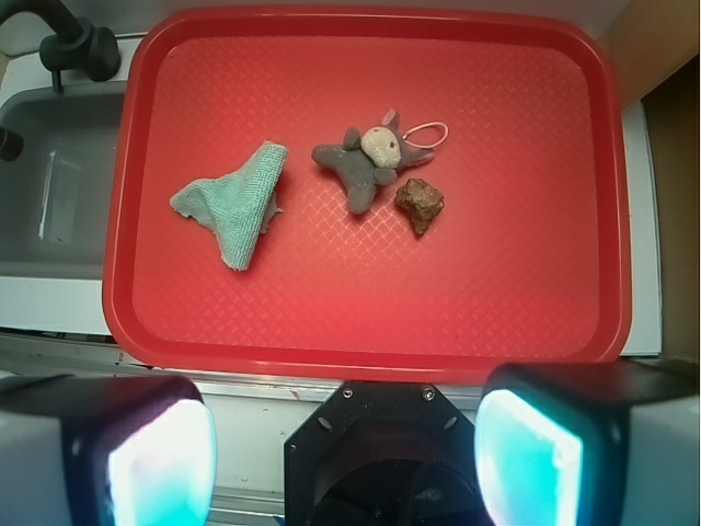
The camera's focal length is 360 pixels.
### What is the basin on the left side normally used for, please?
Washing things, such as dishes or hands.

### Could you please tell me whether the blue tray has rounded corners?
Yes, but the tray is red.

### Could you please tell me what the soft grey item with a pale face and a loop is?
It is a small plush animal toy.

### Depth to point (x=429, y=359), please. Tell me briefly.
In camera coordinates, point (x=429, y=359) has a depth of 27.4 cm.

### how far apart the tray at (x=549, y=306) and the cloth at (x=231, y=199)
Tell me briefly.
As the crow flies, the tray at (x=549, y=306) to the cloth at (x=231, y=199) is 25.7 cm.

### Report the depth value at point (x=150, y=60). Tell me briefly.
From the lens, point (x=150, y=60) is about 30.3 cm away.

